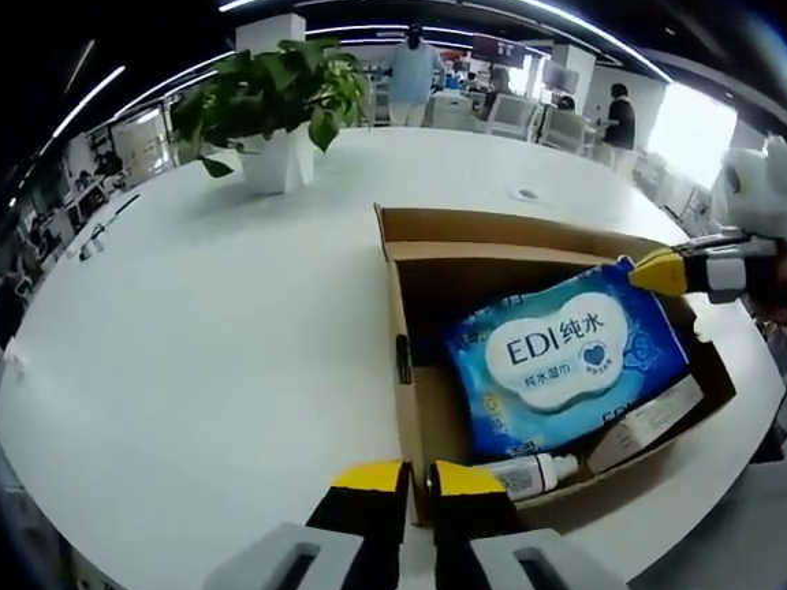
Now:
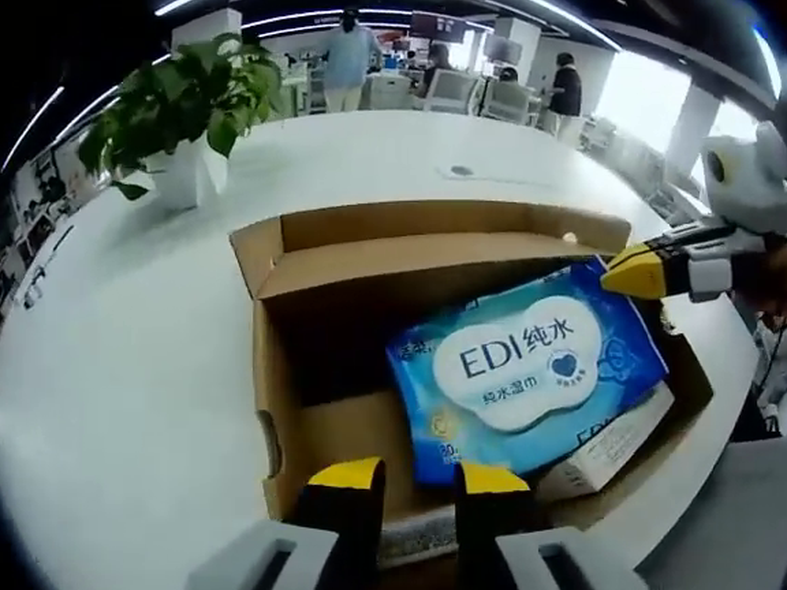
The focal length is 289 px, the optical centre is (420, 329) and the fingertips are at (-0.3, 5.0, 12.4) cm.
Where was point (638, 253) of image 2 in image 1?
[663, 254]
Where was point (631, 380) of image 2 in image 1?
[652, 370]
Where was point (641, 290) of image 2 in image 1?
[664, 286]
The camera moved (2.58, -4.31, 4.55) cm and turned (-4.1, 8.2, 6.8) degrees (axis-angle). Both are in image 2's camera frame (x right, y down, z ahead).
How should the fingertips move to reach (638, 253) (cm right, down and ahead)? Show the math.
Match in image 1: (663, 254)
Lens distortion: too large to triangulate
Depth ≈ 15.0 cm
Right of the camera ≈ 14.9 cm
Down from the camera ≈ -5.2 cm
From the fingertips = (right, down, depth) − fingertips = (14.9, -5.2, 15.0) − (-0.3, 5.0, 12.4) = (15.2, -10.2, 2.6) cm
Between the fingers? no
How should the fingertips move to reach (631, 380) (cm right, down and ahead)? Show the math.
Match in image 1: (652, 370)
Lens distortion: too large to triangulate
Depth ≈ 14.7 cm
Right of the camera ≈ 13.6 cm
Down from the camera ≈ 3.3 cm
From the fingertips = (right, down, depth) − fingertips = (13.6, 3.3, 14.7) − (-0.3, 5.0, 12.4) = (13.9, -1.7, 2.3) cm
Between the fingers? no
